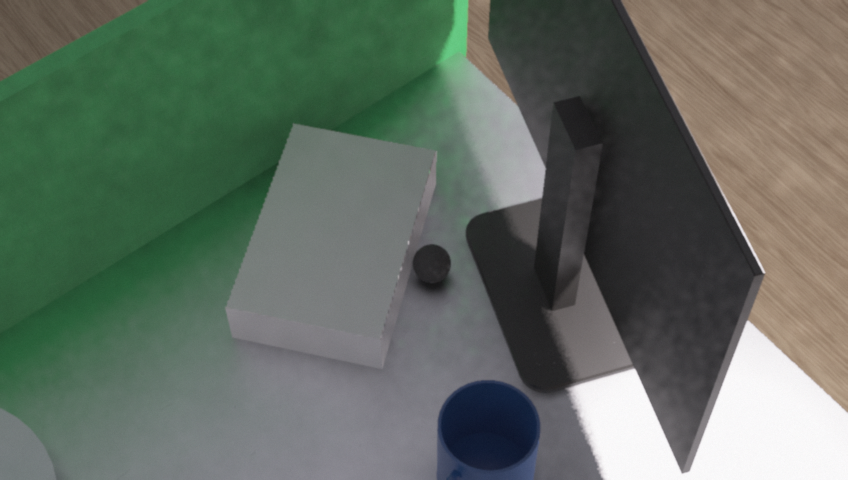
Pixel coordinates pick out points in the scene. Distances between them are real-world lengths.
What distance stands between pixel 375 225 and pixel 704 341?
1.442ft

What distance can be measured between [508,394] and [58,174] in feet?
1.53

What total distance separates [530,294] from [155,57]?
44.4 cm

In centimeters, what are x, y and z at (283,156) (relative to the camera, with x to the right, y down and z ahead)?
(-14.7, -8.8, 145.9)

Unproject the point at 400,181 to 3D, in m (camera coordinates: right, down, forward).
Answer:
(-0.024, -0.061, 1.441)

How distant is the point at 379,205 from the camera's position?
1.42 metres

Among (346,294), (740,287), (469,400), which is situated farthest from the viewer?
(346,294)

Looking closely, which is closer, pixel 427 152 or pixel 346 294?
pixel 346 294

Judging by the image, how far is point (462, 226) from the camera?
1.48 meters

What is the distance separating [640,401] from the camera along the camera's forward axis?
1.37 m

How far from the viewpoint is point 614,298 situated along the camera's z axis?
1280mm

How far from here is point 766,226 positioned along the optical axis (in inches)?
88.95

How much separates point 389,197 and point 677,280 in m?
0.41

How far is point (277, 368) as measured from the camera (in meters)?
1.39

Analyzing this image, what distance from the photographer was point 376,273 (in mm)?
1379

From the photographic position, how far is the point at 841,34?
8.161ft

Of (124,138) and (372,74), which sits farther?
(372,74)
